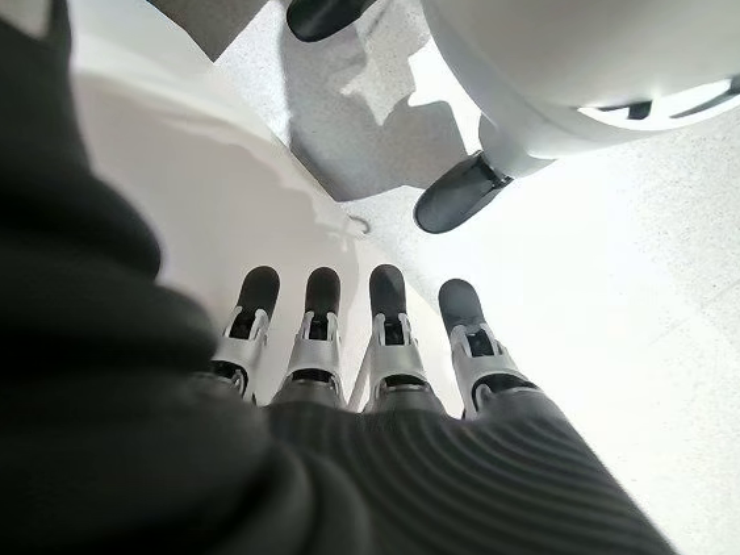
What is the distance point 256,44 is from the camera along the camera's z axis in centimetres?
52.4

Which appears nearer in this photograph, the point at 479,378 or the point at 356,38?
the point at 479,378

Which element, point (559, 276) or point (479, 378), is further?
point (559, 276)

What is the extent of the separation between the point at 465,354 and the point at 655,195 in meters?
0.530

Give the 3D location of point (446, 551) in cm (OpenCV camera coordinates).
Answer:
(1.0, 3.6, 5.2)

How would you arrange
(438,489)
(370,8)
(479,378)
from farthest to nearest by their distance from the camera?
(370,8) → (479,378) → (438,489)

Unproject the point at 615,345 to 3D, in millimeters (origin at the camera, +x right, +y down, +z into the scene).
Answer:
(316, 89, 551)

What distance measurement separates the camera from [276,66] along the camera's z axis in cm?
53.1

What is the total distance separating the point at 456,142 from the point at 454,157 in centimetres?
1.8

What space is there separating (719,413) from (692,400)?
0.039 metres

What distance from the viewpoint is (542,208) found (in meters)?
0.530

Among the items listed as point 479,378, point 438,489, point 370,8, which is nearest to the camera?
point 438,489

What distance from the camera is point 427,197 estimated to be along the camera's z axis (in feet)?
1.658

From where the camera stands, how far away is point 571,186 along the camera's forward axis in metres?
0.522

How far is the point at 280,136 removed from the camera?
0.545m

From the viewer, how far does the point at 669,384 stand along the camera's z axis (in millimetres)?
553

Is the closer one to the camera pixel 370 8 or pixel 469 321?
pixel 469 321

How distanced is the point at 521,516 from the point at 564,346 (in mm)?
557

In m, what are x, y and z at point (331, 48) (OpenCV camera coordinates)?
(-0.051, -0.301, 0.520)

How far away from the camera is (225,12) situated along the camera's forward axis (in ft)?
1.686

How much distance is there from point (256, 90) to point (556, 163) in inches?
15.84

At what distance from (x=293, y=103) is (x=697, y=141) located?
0.487 metres

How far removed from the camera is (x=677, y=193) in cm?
51.1
